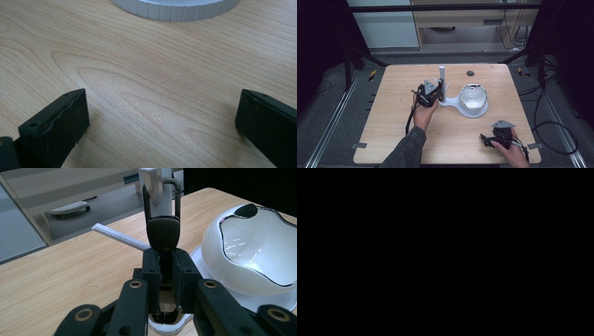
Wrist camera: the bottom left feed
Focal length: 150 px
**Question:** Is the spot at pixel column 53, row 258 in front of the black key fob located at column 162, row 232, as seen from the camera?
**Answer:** no

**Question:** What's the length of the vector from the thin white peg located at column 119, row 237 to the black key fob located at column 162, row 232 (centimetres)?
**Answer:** 4.2 cm

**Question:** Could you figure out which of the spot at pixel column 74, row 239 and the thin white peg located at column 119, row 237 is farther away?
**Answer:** the spot at pixel column 74, row 239

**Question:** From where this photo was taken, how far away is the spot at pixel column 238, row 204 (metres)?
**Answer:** 0.442 m

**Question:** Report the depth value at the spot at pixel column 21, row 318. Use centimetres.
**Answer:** 24.8 cm

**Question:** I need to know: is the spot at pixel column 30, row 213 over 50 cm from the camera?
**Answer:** yes

